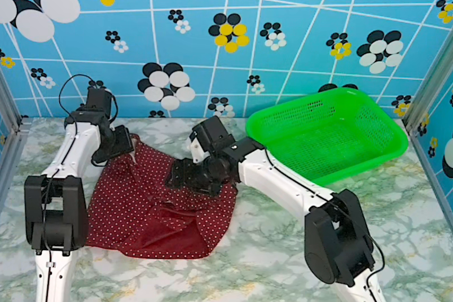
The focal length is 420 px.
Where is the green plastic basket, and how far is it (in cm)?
(327, 135), 118.6 cm
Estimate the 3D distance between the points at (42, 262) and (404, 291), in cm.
75.3
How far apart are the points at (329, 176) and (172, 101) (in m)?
0.496
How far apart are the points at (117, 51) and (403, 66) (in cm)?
76.9
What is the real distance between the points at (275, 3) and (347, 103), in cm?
37.0
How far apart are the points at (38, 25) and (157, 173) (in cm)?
47.2
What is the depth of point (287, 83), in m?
1.165
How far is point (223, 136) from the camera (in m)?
0.844
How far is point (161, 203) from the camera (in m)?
1.012
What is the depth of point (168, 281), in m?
0.926
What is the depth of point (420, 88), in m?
1.167
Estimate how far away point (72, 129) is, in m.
0.818
